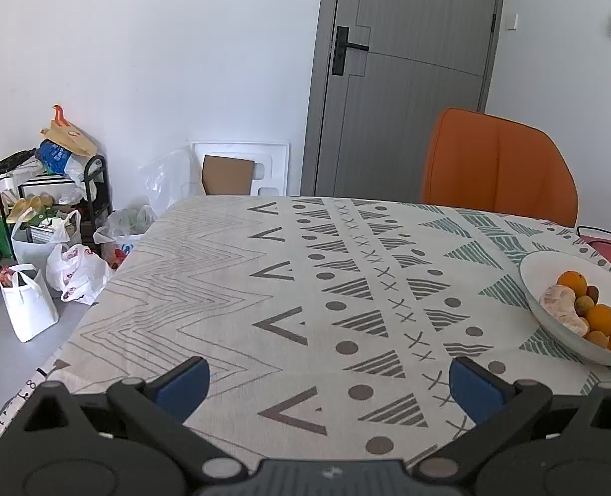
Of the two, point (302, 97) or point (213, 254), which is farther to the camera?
point (302, 97)

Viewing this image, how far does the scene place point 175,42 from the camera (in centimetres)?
143.6

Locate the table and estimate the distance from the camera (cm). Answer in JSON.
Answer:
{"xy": [245, 288], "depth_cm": 35.0}

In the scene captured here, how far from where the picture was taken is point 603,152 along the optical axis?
90.4 cm

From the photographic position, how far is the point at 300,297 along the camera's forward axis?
34.1cm

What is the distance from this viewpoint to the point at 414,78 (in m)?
1.588

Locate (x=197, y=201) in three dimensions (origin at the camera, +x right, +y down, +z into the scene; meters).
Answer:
(-0.163, -0.071, 0.541)

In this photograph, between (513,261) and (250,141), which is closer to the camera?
(513,261)

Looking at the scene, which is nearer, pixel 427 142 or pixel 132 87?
pixel 132 87

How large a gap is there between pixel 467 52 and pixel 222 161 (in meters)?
1.315

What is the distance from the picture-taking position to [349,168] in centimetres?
178.5

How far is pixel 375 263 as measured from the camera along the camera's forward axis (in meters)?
0.405

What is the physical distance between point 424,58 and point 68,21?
175.5cm

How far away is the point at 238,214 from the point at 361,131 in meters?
1.352

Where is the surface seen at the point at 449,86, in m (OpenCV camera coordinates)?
(0.694, -0.811, 1.614)

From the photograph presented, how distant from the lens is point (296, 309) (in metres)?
0.324

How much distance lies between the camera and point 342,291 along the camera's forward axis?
35.2 cm

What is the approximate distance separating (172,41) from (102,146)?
0.618m
